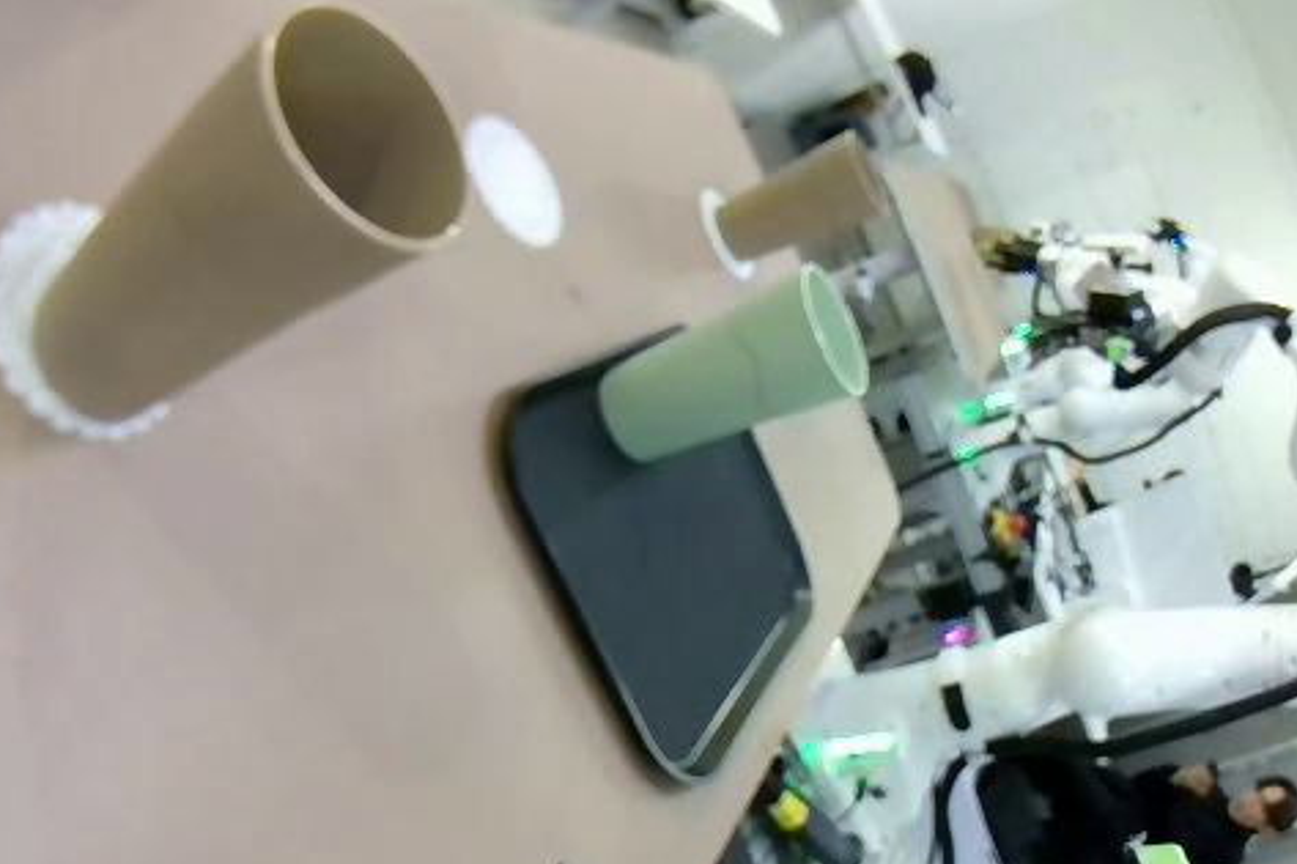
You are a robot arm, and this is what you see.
With +z pointing forward from the camera, does the tan cup at [242, 212] have the greater z coordinate compared with the green cup at [733, 363]? Answer in JSON.
=> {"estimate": "no"}
Would sliding the green cup at [733, 363] rightward in the image start closing the horizontal gap to the tan cup at [242, 212]? Answer in JSON.
=> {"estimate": "no"}
If the tan cup at [242, 212] were pushed to the right in the image, would it end up nearer the photo's centre? Answer in JSON.
=> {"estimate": "yes"}
